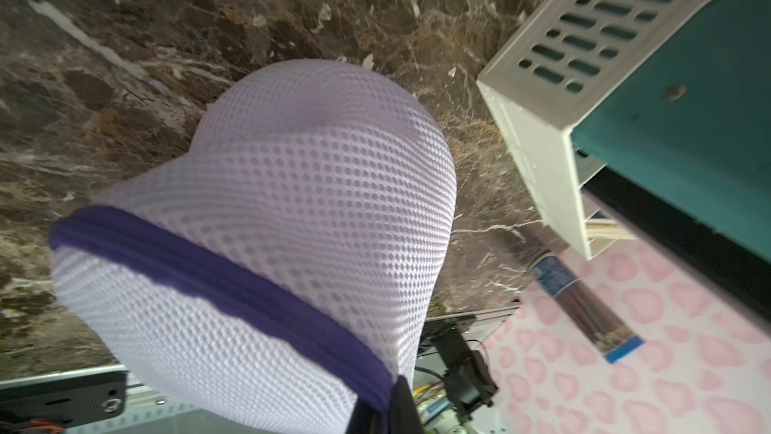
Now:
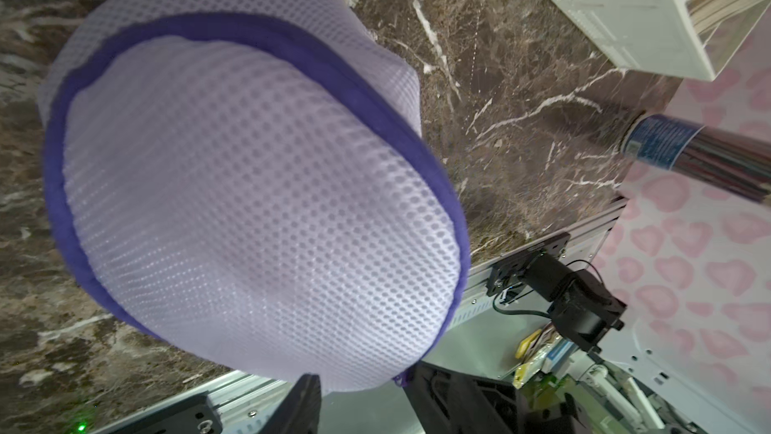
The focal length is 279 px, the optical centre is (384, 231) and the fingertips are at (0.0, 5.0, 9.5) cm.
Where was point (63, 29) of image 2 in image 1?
[207, 80]
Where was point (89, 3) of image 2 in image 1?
[235, 72]
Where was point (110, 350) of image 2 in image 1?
[67, 310]
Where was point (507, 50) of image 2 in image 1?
[483, 189]
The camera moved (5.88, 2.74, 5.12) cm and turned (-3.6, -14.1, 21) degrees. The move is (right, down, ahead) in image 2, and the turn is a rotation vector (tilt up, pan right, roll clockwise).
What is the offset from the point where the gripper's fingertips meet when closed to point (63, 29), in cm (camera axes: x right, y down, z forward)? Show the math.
Same point in image 1: (207, 80)
Lens distortion: small
Corrected for the turn = (207, 80) rotated by (3.6, 14.1, -21) degrees = (248, 134)
Disparity in x = 248 − 63 = 185 px
Pixels from centre = 248 − 384 = -136 px
Depth = (focal length × move right − pixels from centre × move ahead) ÷ disparity = (279 × 5.88 − (-136) × 5.12) ÷ 185 = (1640.52 − (-696.32)) ÷ 185 = 2336.84 ÷ 185 = 12.6 cm
Right of the camera ≈ -14.5 cm
Down from the camera ≈ -8.6 cm
Offset = (right, down, depth) − fingertips = (-14.5, -8.6, 12.6) − (0.0, 5.0, 9.5) = (-14.5, -13.6, 3.1) cm
Between the fingers? no
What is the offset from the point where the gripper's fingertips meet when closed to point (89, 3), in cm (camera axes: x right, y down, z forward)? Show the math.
Same point in image 1: (235, 72)
Lens distortion: small
Corrected for the turn = (235, 72) rotated by (3.6, 14.1, -21) degrees = (266, 116)
Disparity in x = 266 − 89 = 177 px
Pixels from centre = 266 − 384 = -118 px
Depth = (focal length × move right − pixels from centre × move ahead) ÷ disparity = (279 × 5.88 − (-118) × 5.12) ÷ 177 = (1640.52 − (-604.16)) ÷ 177 = 2244.68 ÷ 177 = 12.7 cm
Right of the camera ≈ -13.5 cm
Down from the camera ≈ -9.8 cm
Offset = (right, down, depth) − fingertips = (-13.5, -9.8, 12.7) − (0.0, 5.0, 9.5) = (-13.5, -14.8, 3.2) cm
Between the fingers? no
